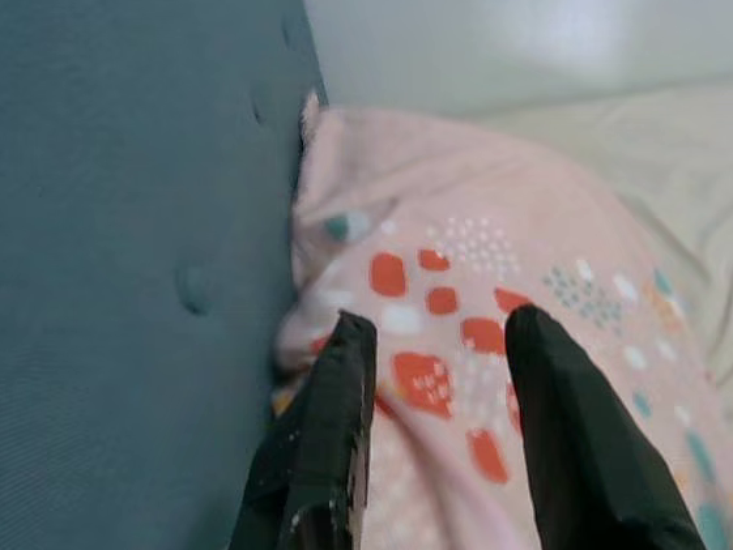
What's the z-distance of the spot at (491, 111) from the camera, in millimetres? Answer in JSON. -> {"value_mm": 922}
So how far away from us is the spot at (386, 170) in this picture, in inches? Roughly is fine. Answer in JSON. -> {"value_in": 18}
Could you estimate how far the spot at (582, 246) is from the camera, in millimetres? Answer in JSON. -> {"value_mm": 403}
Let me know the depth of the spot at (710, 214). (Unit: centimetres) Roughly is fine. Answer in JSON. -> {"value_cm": 65}
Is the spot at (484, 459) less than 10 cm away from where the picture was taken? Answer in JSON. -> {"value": false}
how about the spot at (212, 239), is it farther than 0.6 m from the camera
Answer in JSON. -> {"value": false}
